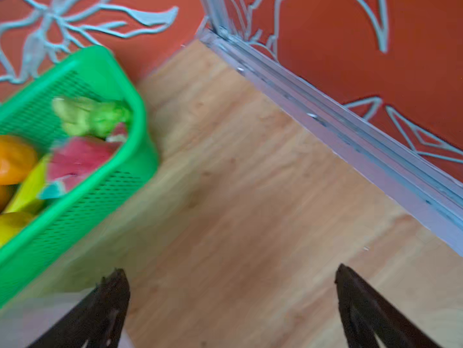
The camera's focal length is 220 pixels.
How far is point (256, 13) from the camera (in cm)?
38.4
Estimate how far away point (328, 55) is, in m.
0.30
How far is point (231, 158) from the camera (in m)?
0.30
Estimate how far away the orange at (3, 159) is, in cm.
32.8
